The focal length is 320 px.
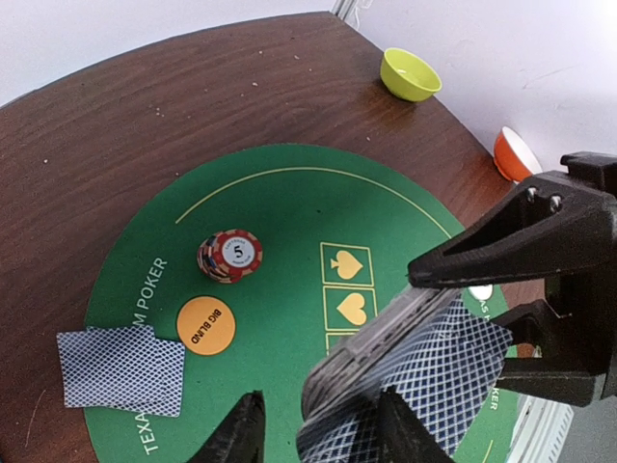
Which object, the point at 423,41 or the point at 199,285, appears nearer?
the point at 199,285

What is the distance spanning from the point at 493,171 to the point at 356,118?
28.1 centimetres

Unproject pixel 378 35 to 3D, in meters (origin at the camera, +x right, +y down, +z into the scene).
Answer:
(0.135, -0.458, 0.614)

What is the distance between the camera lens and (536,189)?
11.3 cm

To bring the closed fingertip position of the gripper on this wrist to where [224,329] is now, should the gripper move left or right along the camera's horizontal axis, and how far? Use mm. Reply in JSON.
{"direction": "left", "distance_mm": 78}

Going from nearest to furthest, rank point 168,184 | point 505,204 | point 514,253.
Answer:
point 514,253 < point 505,204 < point 168,184

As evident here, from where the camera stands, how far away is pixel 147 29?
0.354 meters

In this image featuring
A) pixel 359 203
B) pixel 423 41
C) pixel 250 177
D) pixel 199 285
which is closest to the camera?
pixel 199 285

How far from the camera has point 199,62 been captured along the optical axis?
0.387 metres

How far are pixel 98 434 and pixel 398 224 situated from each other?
0.369 metres

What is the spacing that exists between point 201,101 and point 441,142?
0.372m

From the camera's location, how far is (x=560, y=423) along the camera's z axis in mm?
336

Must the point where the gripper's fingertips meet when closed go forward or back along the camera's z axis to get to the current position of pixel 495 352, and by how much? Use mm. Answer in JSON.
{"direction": "forward", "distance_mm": 17}

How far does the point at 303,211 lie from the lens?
1.099 ft

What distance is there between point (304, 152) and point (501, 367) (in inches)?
12.55

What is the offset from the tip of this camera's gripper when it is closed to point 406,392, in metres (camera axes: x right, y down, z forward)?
(0.027, -0.004, 0.000)

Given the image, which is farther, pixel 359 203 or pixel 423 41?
pixel 423 41

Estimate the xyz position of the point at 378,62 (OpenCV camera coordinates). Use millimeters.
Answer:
(115, -339, 545)

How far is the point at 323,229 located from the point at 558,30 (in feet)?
1.768

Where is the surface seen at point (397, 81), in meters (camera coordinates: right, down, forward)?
(0.128, -0.255, 0.465)

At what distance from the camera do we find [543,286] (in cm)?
44.6

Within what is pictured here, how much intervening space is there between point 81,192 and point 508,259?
341 mm

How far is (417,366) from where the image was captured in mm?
101

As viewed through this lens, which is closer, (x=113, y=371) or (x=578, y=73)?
(x=113, y=371)

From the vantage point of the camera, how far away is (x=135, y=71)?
0.343 meters

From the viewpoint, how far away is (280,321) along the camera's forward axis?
277 mm

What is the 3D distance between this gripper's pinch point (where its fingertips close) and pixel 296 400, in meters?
0.178
